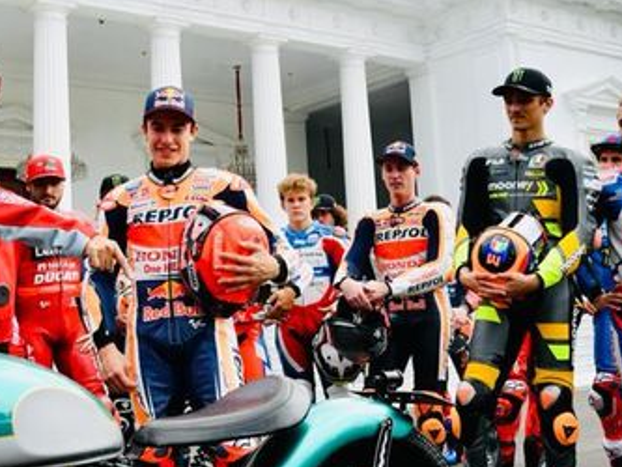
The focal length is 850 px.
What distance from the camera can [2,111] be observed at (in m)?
20.6

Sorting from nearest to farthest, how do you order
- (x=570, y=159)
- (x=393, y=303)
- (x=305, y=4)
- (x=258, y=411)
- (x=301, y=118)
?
(x=258, y=411) → (x=570, y=159) → (x=393, y=303) → (x=305, y=4) → (x=301, y=118)

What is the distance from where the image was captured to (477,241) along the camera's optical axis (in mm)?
4208

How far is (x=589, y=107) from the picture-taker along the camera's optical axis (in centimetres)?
2374

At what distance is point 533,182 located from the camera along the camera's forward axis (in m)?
4.44

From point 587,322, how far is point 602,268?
40.8 ft

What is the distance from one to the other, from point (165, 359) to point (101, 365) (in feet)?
0.93

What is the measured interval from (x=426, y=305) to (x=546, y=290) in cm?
140

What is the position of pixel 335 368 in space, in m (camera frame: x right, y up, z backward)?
(0.14, -0.86, -5.56)

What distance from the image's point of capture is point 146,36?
19.9 metres

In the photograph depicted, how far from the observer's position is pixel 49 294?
4.48 m

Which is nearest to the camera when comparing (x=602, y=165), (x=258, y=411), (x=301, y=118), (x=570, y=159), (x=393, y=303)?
(x=258, y=411)

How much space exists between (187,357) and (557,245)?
1843 millimetres

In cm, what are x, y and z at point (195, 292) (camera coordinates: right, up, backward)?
(-49, -25, -360)

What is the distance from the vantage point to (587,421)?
859 centimetres

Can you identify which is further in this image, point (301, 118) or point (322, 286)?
point (301, 118)

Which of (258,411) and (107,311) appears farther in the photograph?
(107,311)

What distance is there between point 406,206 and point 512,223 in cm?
185

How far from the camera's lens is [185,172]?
3.93 m

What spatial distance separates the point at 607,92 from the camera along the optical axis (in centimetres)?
2417

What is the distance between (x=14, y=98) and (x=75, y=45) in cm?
227

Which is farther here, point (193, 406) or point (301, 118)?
point (301, 118)

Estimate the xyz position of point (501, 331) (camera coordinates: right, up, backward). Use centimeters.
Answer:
(90, -46, -426)
